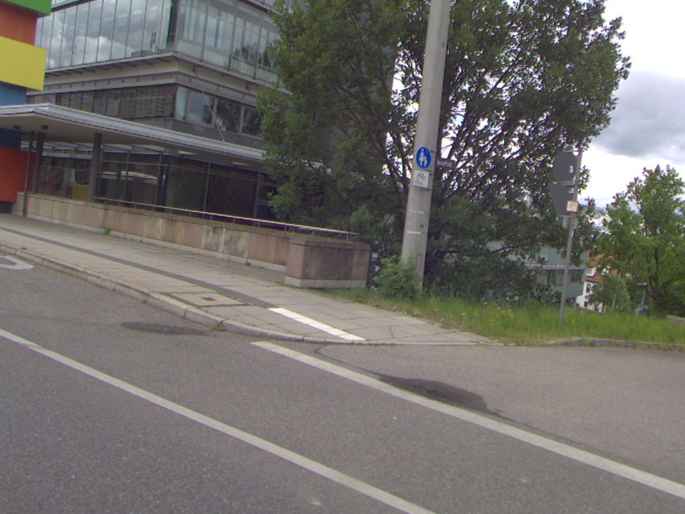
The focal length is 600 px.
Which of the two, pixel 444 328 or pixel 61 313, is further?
pixel 444 328

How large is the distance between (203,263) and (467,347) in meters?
7.45

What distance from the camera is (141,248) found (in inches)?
635

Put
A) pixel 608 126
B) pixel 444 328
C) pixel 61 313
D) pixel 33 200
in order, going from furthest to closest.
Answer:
1. pixel 33 200
2. pixel 608 126
3. pixel 444 328
4. pixel 61 313

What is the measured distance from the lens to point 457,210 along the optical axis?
13035mm

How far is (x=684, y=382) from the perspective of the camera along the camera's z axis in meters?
7.94

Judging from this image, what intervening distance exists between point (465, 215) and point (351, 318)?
182 inches

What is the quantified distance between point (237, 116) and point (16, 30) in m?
10.3

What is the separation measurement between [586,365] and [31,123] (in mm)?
19286

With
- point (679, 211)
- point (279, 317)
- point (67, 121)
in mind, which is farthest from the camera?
point (679, 211)

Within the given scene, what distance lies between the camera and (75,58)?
103 ft

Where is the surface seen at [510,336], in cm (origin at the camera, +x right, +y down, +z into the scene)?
(274, 124, 953)

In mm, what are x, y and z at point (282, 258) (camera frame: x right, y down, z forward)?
(-1326, 20, 13973)

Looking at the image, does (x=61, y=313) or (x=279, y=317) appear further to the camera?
(x=279, y=317)

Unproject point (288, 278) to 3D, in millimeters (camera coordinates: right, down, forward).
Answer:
(-997, 397, 11620)

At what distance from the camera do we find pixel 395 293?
11.0 m

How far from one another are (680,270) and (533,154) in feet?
46.4

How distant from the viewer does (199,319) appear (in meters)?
8.15

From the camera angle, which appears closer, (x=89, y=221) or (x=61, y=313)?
(x=61, y=313)

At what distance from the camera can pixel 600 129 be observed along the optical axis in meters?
15.3

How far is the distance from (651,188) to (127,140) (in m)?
23.6

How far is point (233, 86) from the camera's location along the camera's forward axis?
87.9ft

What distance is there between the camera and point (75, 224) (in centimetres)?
2145
